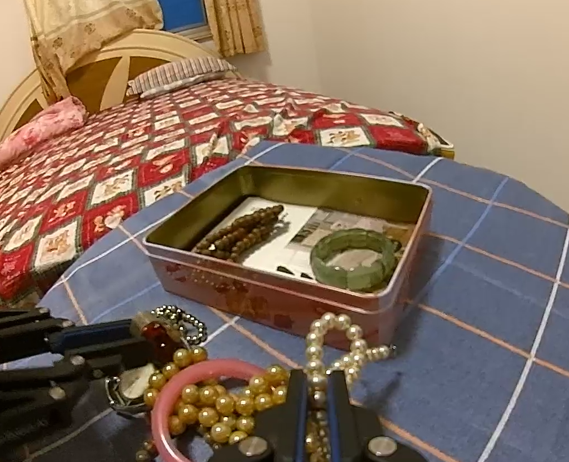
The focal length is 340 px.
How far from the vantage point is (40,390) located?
0.11 m

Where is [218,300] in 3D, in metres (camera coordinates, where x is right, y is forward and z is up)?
(-0.048, 0.237, -0.048)

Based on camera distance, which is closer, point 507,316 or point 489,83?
point 507,316

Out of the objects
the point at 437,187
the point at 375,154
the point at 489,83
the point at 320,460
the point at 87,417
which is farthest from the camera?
the point at 489,83

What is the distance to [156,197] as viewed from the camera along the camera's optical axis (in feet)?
1.51

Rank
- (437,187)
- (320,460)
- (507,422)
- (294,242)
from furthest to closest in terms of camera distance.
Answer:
1. (437,187)
2. (294,242)
3. (507,422)
4. (320,460)

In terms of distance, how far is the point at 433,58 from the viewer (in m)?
1.35

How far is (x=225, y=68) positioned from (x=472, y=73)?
1.30 m

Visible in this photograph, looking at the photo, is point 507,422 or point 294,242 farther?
point 294,242

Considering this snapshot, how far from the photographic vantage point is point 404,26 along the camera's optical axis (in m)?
1.42

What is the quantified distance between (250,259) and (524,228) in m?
0.26

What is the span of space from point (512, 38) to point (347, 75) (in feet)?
4.04

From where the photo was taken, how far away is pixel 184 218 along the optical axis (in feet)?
0.98

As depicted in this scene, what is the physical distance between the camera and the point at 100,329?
16.7cm

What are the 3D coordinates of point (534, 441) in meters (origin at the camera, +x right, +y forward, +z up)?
(0.132, 0.116, -0.105)

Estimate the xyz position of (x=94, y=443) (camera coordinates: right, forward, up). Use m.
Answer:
(-0.122, 0.154, -0.122)

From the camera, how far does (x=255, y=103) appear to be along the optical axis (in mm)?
905

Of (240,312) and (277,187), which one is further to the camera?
(277,187)

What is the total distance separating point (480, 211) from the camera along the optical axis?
0.994ft

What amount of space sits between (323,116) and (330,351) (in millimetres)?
518

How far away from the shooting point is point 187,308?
25.2cm

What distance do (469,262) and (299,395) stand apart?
0.21 metres

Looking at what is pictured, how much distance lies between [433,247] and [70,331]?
0.27 meters
